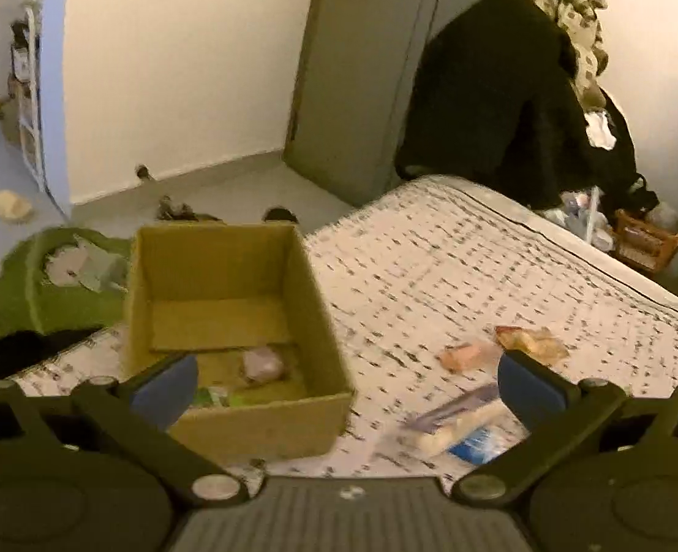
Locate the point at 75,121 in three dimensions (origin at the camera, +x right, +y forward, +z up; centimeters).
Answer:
(-75.7, 109.1, 42.5)

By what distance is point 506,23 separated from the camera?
2.307 ft

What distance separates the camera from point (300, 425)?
312 mm

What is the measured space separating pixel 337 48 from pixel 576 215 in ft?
3.57

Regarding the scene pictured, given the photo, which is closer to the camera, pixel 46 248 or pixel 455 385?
pixel 455 385

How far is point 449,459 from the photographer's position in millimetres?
372

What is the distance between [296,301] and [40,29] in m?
1.28

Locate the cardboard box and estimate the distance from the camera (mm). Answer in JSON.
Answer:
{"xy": [233, 327], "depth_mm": 447}

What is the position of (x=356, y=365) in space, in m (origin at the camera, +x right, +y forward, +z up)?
(0.017, 0.450, -0.089)

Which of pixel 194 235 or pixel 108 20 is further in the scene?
pixel 108 20

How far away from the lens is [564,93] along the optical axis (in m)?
0.72

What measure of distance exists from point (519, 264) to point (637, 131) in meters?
0.71

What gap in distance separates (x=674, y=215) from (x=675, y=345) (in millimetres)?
354

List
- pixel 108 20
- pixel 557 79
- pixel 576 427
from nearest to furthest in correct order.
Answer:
pixel 576 427
pixel 557 79
pixel 108 20

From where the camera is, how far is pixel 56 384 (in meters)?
0.34

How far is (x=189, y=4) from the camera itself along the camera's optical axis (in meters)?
1.15

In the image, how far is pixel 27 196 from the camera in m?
1.29

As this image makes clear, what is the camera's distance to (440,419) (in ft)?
1.19
